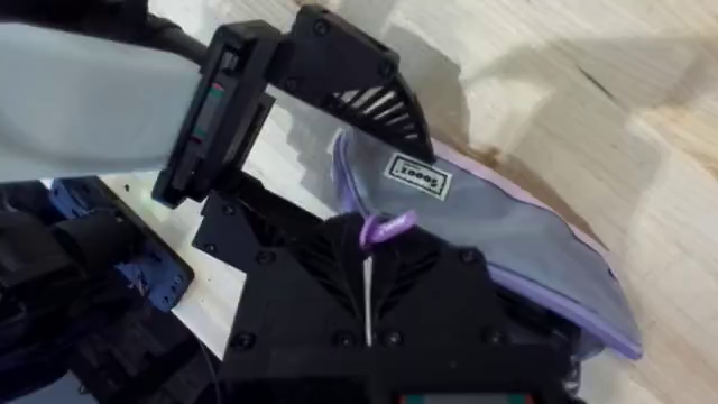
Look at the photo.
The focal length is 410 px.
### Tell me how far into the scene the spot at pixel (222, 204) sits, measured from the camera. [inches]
8.2 in

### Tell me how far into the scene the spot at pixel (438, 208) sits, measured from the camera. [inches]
9.4 in

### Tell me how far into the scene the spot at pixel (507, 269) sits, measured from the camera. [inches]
8.8 in

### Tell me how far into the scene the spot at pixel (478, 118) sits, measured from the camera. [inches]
12.0 in

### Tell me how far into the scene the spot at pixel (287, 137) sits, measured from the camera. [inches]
14.3 in

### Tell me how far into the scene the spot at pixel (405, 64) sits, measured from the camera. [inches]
12.3 in

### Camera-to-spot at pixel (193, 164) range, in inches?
7.6 in

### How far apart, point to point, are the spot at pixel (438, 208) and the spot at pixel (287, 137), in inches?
7.0 in

